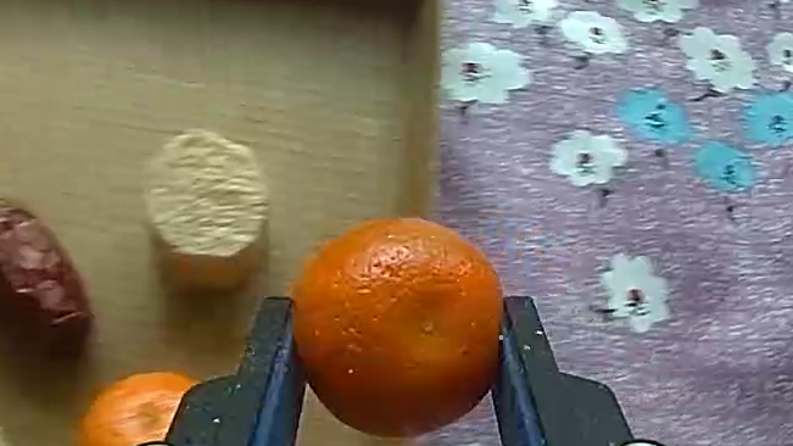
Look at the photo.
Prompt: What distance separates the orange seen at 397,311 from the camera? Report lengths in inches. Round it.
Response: Estimated at 4 inches.

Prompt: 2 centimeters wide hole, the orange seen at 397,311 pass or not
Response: nope

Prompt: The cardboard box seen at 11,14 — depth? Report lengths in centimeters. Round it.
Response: Roughly 22 centimeters.

